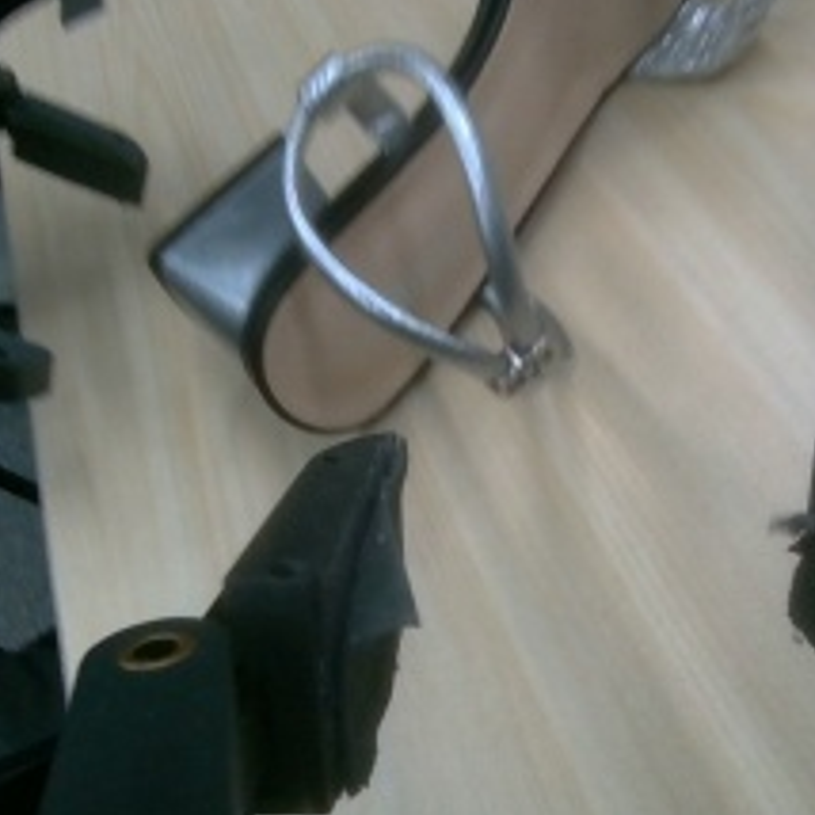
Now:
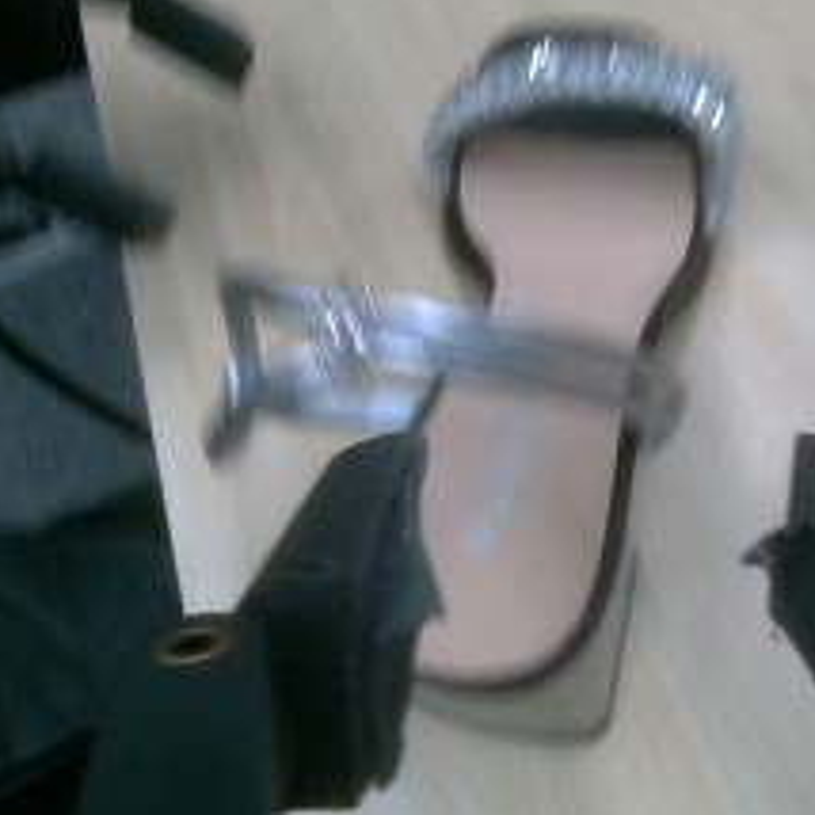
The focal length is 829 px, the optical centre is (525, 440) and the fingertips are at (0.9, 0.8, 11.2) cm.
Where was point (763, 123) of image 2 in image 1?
[712, 140]
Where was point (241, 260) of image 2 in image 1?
[149, 382]
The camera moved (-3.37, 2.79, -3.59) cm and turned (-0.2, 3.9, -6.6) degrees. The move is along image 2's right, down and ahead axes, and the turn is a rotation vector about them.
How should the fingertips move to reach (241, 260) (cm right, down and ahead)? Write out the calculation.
Match in image 1: (149, 382)
Lens distortion: small
Without the rotation = (149, 382) rotated by (0.2, -3.9, 6.6) degrees = (88, 329)
Parallax in x = 88 − 241 = -153 px
Pixels from centre = 88 − 525 = -437 px
Depth = (focal length × move right − pixels from centre × move ahead) ÷ parallax = (829 × (-3.37) − (-437) × (-3.59)) ÷ (-153) = (-2793.73 − 1568.83) ÷ (-153) = -4362.56 ÷ (-153) = 28.5 cm
Right of the camera = (x − centre x) × depth ÷ focal length = (241 − 525) × 28.5 ÷ 829 = -9.8 cm
Down from the camera = (y − centre y) × depth ÷ focal length = (260 − 440) × 28.5 ÷ 829 = -6.2 cm
From the fingertips = (right, down, depth) − fingertips = (-9.8, -6.2, 28.5) − (0.9, 0.8, 11.2) = (-10.7, -7.0, 17.3) cm
If I closed now, would that point be between the fingertips? no
